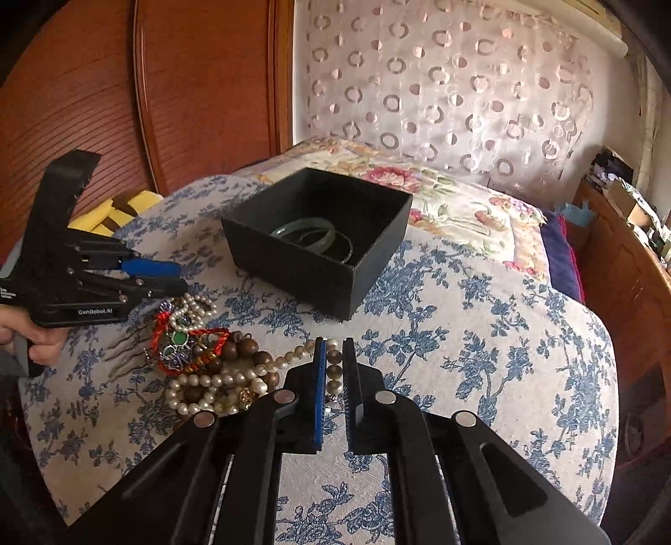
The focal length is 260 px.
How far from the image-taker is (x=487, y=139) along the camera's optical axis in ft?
4.692

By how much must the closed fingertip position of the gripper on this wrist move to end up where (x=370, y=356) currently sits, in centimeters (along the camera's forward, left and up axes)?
(4.8, -2.5, -1.5)

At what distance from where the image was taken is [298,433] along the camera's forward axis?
0.224 feet

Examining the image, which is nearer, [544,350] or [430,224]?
[544,350]

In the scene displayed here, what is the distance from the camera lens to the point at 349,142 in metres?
1.300

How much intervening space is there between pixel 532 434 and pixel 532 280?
17.7 centimetres

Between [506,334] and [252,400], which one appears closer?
[252,400]

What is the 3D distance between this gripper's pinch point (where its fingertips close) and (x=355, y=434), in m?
0.061

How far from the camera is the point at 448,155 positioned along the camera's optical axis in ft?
5.480

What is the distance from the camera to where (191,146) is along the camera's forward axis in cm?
79.7

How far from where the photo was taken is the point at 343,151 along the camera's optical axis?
4.023 feet

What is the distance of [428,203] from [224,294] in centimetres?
91.5

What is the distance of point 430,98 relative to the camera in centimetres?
143.2

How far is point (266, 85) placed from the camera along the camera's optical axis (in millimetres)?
972

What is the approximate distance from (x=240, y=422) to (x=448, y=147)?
82.21 inches

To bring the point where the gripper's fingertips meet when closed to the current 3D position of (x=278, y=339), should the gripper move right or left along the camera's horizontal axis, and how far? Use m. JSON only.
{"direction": "left", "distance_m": 0.042}

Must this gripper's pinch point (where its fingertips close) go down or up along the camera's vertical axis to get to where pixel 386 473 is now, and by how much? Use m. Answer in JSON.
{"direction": "down", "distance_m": 0.076}

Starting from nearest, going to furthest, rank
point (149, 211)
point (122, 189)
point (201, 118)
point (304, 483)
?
point (304, 483), point (149, 211), point (122, 189), point (201, 118)

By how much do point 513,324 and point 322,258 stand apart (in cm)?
18.3

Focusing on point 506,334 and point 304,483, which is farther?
point 506,334

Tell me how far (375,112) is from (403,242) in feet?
6.363

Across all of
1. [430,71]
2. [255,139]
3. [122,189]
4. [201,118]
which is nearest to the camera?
[122,189]

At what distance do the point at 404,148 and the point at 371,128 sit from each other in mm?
310

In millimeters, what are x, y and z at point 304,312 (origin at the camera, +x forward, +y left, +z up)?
(202, 24, -23)

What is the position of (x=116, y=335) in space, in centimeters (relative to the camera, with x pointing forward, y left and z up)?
(17.3, 20.2, -4.9)

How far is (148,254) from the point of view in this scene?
9.89 inches

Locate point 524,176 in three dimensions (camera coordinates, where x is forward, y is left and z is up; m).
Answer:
(1.437, -1.430, 0.800)
